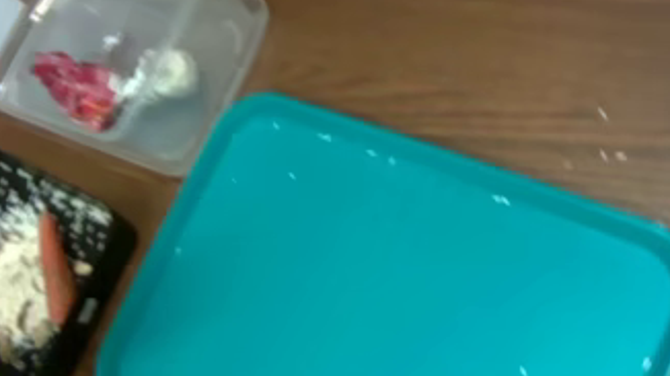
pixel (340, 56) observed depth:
59.9 cm
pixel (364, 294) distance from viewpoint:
50.4 cm
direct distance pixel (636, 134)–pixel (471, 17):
16.9 cm
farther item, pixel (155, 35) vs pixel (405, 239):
pixel (155, 35)
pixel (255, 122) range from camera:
60.5 cm
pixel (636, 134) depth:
46.8 cm
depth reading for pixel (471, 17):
55.9 cm
